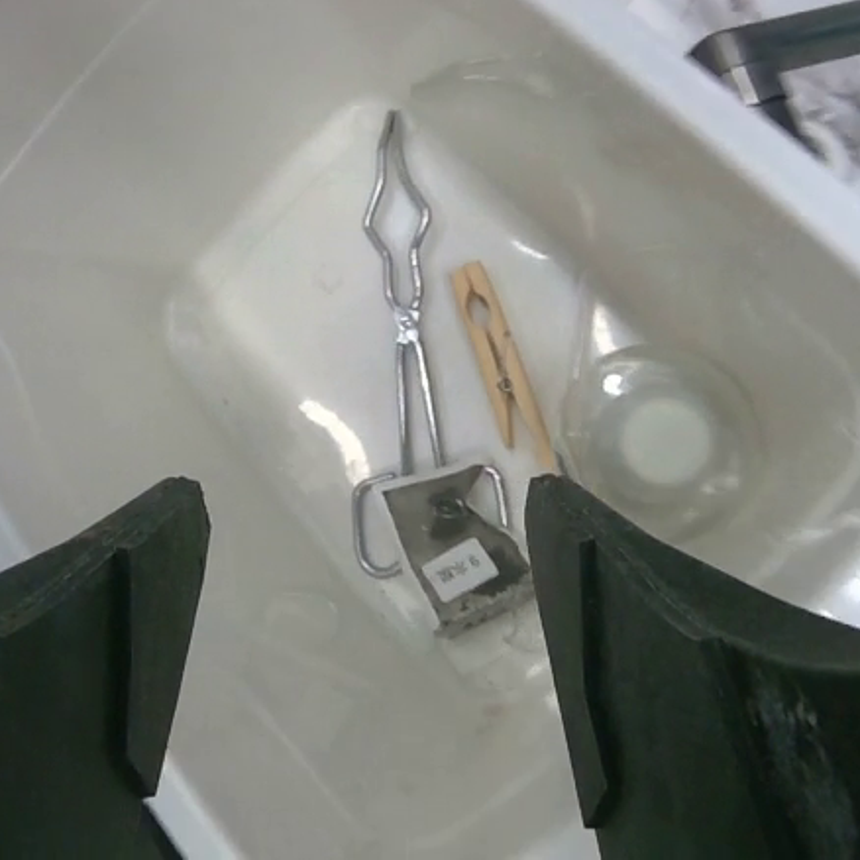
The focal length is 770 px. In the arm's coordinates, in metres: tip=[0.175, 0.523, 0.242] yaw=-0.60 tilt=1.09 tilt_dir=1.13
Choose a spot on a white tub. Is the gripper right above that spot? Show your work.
White tub: at (103, 271)
Spot straight below the gripper: (528, 522)
Offset right in the image: about -0.193 m
Offset up in the image: about 0.125 m
Image right, in the arm's axes = (cos(yaw), sin(yaw)) = (cos(-0.60), sin(-0.60)) = (0.825, -0.565)
Image up, in the arm's axes = (-sin(yaw), cos(yaw)) = (0.565, 0.825)
Move = offset right * image right + offset up * image up = -0.193 * (0.825, -0.565) + 0.125 * (0.565, 0.825) = (-0.089, 0.212) m
Target = tip + move = (0.175, 0.523) + (-0.089, 0.212) = (0.086, 0.735) m
Distance to move = sqrt((-0.089)^2 + 0.212^2) = 0.230 m
Lined up (within 0.02 m)? 0.230 >= 0.02, so no
